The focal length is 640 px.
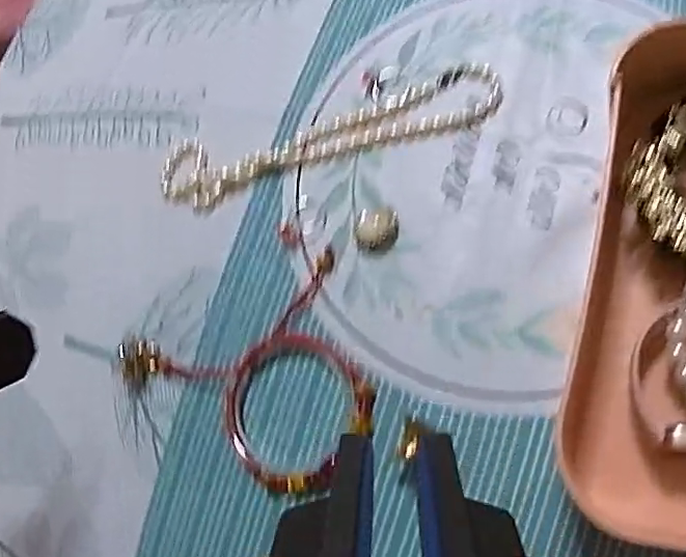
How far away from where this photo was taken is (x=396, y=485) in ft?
0.742

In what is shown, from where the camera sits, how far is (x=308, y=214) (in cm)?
27.8

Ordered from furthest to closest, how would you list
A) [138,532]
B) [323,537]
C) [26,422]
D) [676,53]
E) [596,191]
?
1. [26,422]
2. [138,532]
3. [596,191]
4. [676,53]
5. [323,537]

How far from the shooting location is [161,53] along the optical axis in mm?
354

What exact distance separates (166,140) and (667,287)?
10.03 inches

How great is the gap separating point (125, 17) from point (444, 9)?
223 mm

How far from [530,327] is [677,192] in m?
0.073

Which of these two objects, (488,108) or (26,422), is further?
(26,422)

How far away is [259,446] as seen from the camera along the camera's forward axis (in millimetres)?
252

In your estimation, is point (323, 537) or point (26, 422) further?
point (26, 422)

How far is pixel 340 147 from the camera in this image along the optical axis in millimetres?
280

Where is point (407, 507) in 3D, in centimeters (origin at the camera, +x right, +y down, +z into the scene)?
(2.3, 8.4, 22.2)

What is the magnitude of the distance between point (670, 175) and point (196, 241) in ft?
0.687

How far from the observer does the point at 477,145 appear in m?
0.258

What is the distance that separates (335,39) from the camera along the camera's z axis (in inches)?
12.05

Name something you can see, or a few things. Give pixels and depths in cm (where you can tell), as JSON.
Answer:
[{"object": "red cord bracelet", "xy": [295, 412]}, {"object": "round pendant", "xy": [378, 227], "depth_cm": 25.8}, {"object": "pearl necklace", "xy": [337, 139]}]

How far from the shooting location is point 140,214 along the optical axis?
1.037 ft

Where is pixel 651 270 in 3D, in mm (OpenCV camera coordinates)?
(112, -3, 213)
